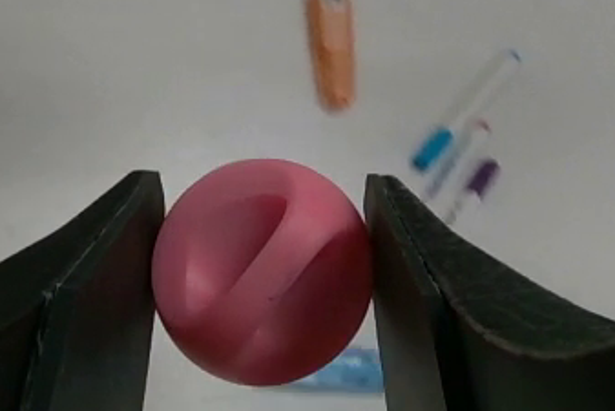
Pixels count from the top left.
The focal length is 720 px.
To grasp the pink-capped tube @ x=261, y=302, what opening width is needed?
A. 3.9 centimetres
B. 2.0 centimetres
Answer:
A
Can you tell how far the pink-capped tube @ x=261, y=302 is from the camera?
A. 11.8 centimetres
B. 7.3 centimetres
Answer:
A
